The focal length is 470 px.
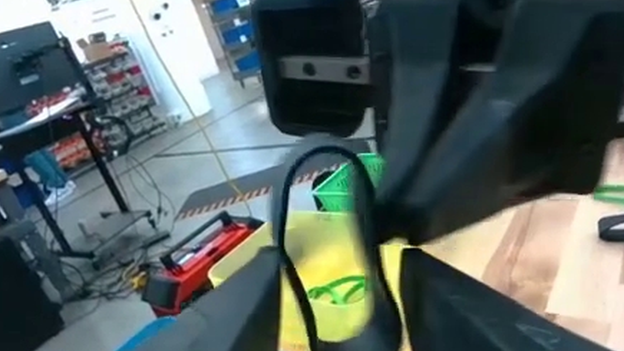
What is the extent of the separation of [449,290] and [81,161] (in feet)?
15.76

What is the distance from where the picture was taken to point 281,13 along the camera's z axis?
7.21 inches

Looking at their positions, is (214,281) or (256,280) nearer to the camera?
(256,280)

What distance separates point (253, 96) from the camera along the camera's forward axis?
6256 mm

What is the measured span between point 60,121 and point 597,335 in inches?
127.43

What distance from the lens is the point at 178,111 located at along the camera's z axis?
577.2 centimetres

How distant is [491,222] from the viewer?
0.49 m

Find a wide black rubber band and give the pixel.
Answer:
(339, 282)

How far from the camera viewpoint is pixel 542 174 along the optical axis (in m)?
0.14

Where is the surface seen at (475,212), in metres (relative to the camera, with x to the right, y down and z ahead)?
(0.039, 0.009, 0.113)

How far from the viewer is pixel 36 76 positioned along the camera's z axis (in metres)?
2.85

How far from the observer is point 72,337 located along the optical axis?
89.41 inches

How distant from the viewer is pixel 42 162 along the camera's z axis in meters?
3.19

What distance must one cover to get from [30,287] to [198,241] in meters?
1.11

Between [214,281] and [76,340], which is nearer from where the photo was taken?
[214,281]

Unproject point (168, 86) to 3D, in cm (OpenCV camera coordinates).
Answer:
(-175.8, -108.7, 565.8)

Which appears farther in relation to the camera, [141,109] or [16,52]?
[141,109]

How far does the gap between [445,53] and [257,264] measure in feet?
0.27
